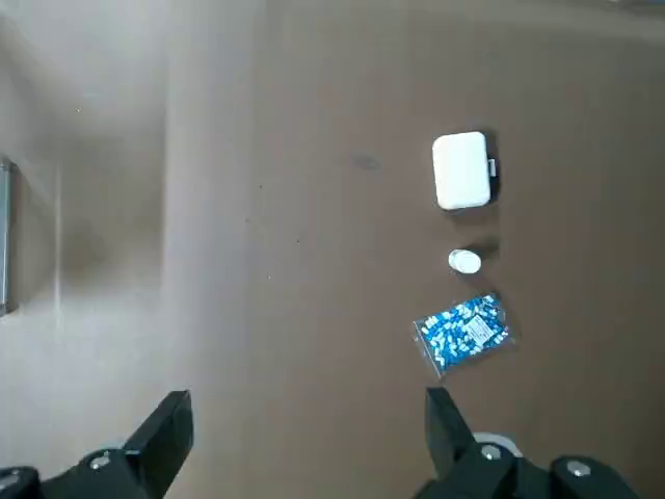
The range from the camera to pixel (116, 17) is 597 mm.
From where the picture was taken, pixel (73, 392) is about 638 mm away.
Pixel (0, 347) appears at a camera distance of 631 mm.
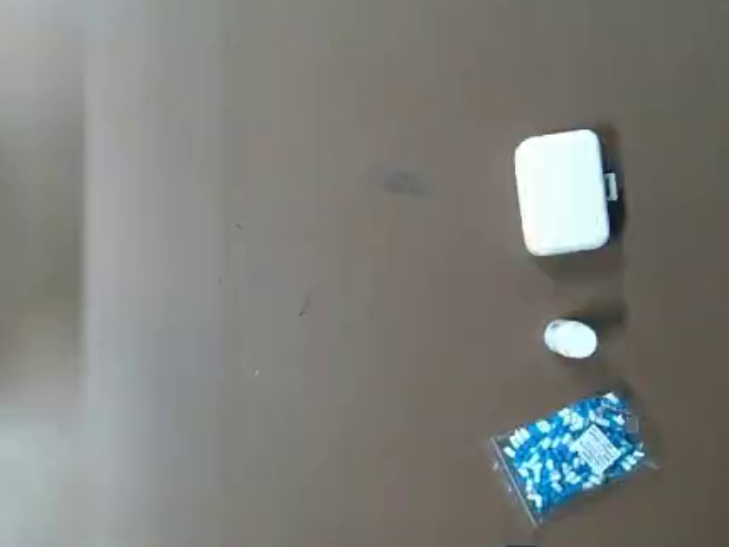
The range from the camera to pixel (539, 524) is 628 mm.
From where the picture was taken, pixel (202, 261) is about 624 mm away.
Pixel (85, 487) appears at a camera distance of 619 mm.
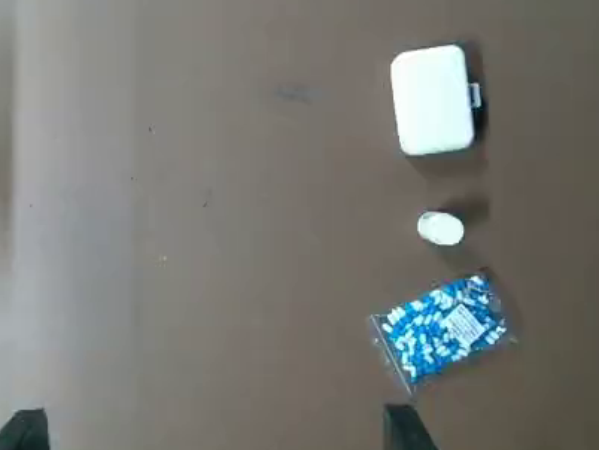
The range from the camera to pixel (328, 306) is 647 mm.
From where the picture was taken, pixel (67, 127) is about 604 mm away.
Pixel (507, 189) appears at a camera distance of 655 mm.
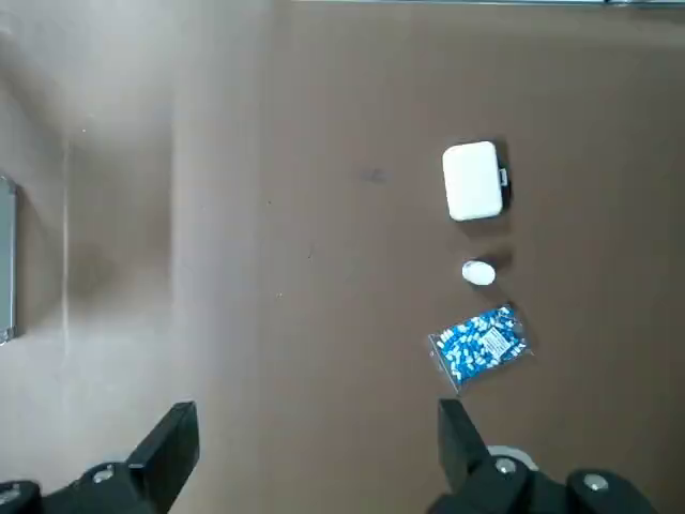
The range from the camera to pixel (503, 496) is 85 mm.
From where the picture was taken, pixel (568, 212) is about 633 mm away.
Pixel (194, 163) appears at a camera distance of 622 mm.
